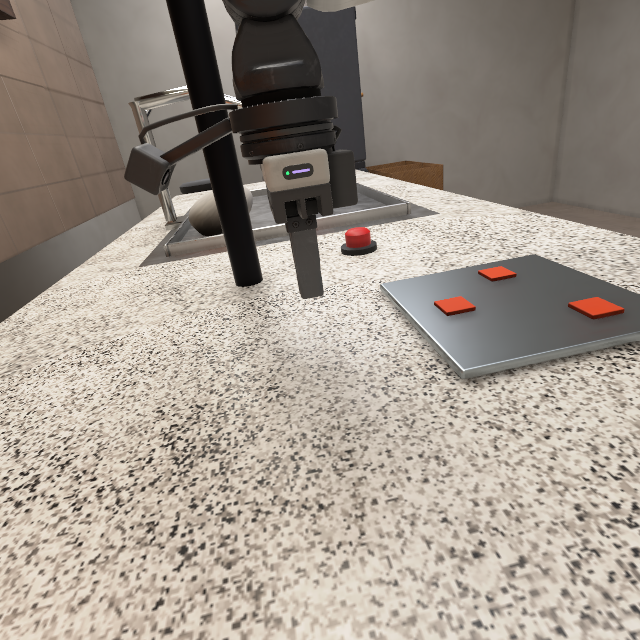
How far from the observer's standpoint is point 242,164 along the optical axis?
3741mm

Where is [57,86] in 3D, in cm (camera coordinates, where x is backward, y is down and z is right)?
(-145.9, -87.2, -98.0)

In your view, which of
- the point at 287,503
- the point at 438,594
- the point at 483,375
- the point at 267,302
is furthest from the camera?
the point at 267,302

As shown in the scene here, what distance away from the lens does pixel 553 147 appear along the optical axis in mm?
4179

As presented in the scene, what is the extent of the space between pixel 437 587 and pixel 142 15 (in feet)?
13.897

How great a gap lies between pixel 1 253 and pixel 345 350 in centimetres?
106.5

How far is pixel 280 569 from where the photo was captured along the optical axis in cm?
16.2

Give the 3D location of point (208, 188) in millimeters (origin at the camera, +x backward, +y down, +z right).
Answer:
(-3338, -1123, -953)

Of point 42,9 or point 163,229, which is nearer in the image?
point 163,229

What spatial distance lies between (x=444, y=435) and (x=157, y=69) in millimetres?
4080

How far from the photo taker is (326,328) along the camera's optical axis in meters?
0.355

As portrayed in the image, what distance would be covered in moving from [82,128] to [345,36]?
148.8 centimetres

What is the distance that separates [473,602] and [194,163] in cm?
405.4

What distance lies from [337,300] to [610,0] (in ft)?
15.302

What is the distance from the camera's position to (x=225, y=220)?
456 millimetres

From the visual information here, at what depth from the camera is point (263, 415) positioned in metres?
0.255

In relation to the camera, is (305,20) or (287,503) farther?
(305,20)

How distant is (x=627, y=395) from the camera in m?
0.226

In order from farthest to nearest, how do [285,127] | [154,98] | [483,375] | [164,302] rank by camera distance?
[154,98]
[164,302]
[483,375]
[285,127]

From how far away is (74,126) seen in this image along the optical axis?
153.7 centimetres

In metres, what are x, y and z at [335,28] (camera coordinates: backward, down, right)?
(-2.159, -1.611, 0.086)

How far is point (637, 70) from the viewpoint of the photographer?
3214 millimetres
